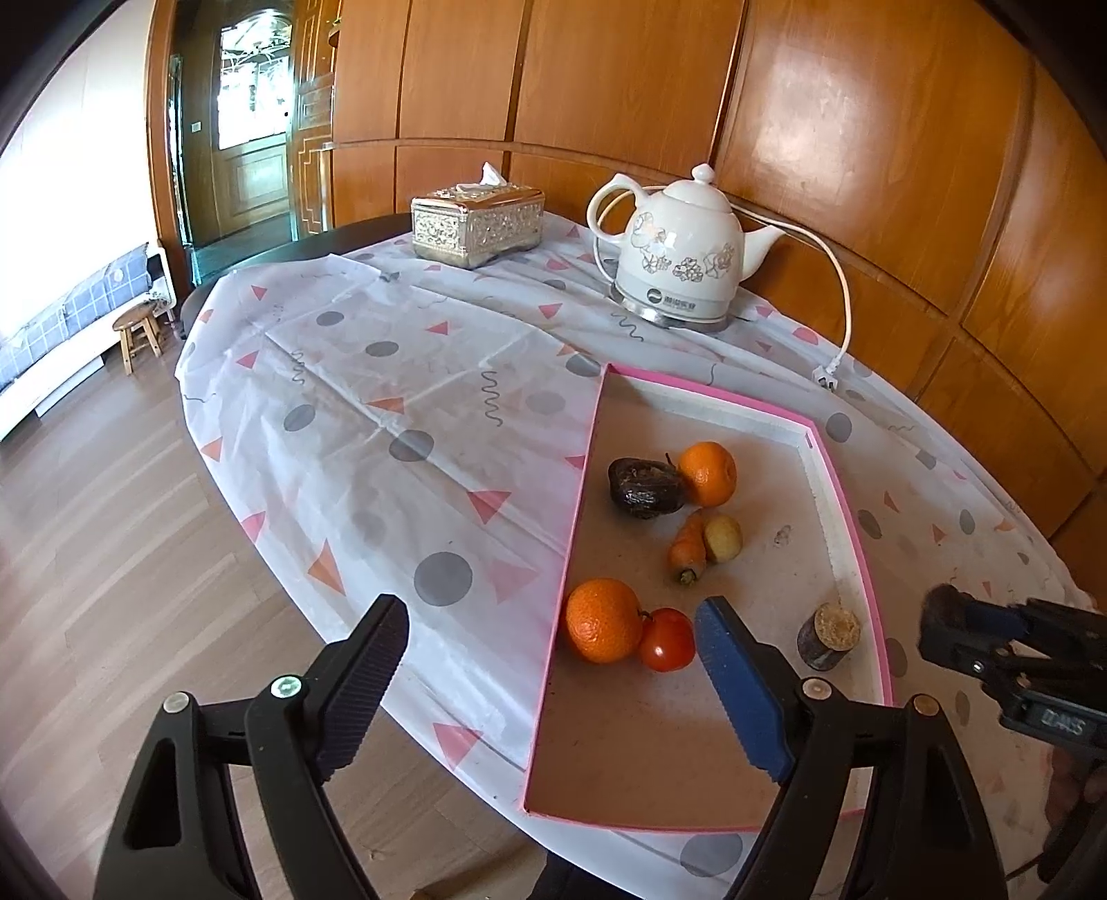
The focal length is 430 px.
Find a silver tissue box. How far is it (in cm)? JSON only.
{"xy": [463, 223], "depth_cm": 45.9}
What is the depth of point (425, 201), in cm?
46.3
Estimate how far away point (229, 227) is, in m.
2.474
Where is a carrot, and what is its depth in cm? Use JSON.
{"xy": [685, 551], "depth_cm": 21.7}
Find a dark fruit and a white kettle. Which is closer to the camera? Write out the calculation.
Dark fruit: pixel (647, 489), depth ≈ 23.0 cm
White kettle: pixel (685, 254), depth ≈ 39.2 cm
Compare the depths: 23.0 < 39.2
Closer to the camera: dark fruit
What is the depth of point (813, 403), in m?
0.354
